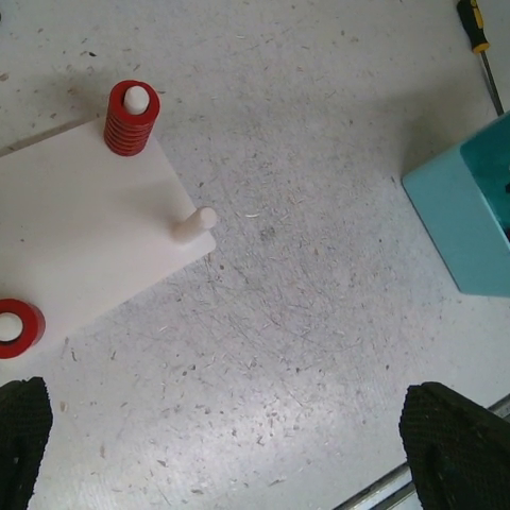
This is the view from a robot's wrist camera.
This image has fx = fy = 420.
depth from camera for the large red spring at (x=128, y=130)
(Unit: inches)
9.8 in
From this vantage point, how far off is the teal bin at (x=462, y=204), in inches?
13.5 in
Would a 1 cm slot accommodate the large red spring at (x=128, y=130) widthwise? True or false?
False
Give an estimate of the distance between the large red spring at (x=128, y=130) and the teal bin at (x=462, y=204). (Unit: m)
0.274 m
